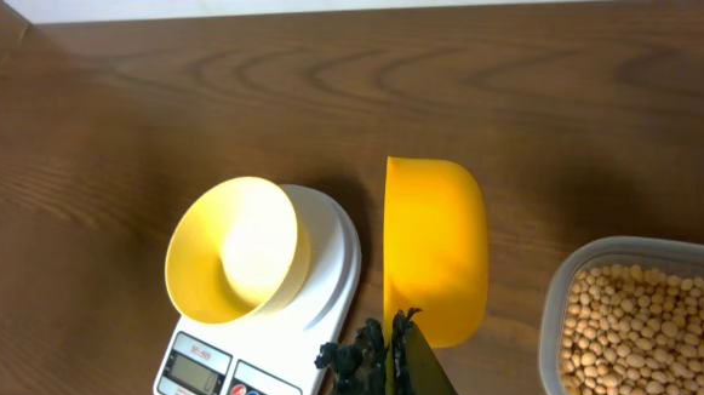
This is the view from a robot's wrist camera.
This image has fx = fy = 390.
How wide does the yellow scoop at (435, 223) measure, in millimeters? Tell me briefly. To fit around the yellow scoop at (435, 223), the fingers should spread 30 millimeters.
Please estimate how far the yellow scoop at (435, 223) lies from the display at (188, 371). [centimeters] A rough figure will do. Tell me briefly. The 3D distance between the yellow scoop at (435, 223) and the display at (188, 371) comes to 32 centimeters.
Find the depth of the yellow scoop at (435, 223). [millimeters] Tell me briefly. The camera sees the yellow scoop at (435, 223) at a depth of 112 millimeters.
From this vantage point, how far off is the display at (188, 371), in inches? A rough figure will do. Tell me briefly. The range from the camera to the display at (188, 371) is 13 inches.
